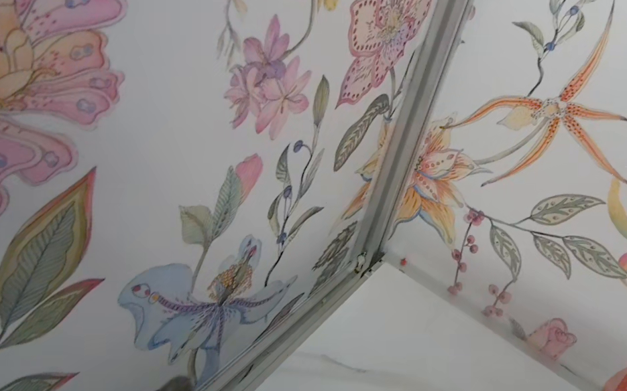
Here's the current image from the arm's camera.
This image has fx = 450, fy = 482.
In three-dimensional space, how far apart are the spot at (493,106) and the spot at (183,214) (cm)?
37.3 cm.
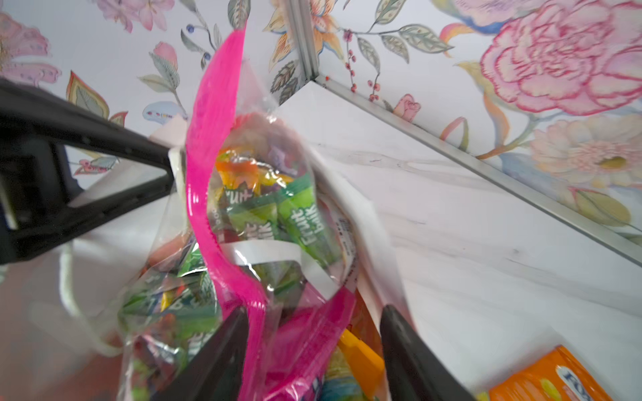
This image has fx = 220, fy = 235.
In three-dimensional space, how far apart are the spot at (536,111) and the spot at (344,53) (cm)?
34.7 cm.
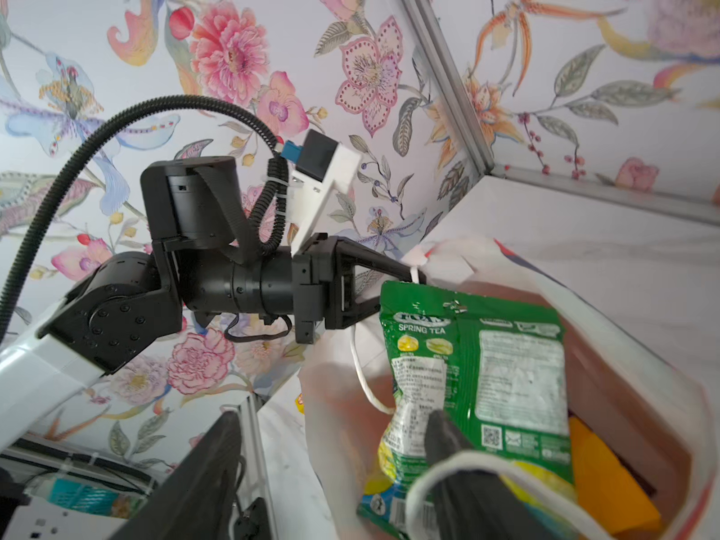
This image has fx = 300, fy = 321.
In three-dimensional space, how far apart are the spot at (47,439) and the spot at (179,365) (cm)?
27.5 cm.
